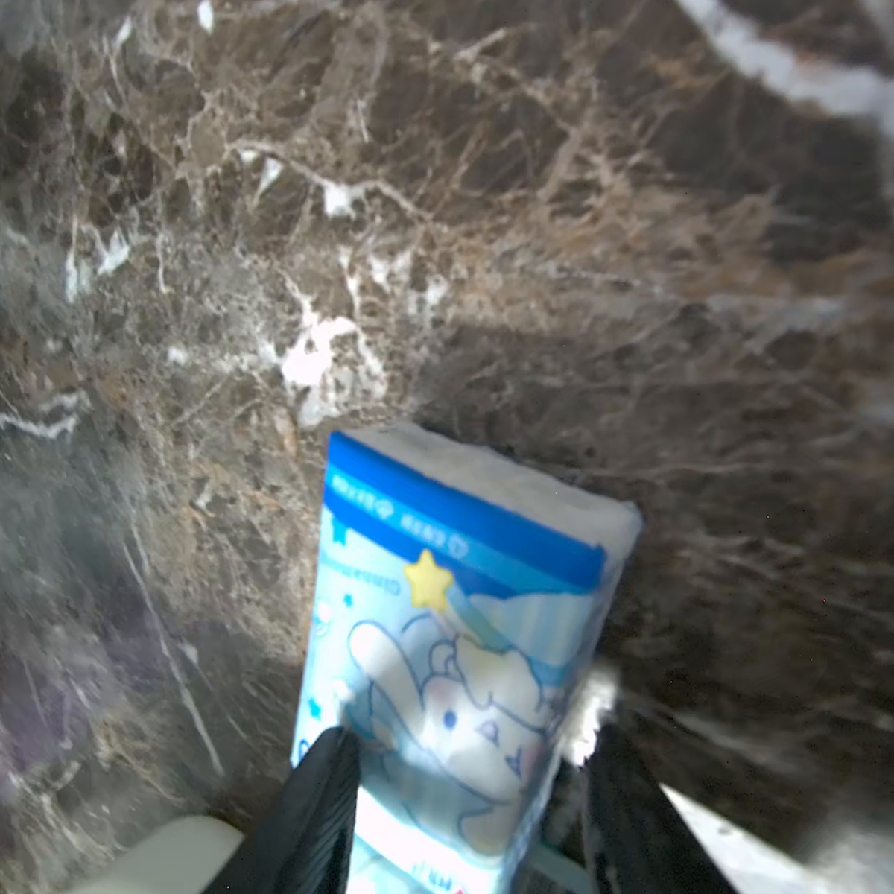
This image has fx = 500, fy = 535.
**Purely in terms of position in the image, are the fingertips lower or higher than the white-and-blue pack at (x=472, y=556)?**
lower

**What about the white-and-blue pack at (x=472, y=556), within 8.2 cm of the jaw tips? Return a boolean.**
true

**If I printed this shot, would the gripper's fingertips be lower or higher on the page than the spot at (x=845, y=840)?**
higher

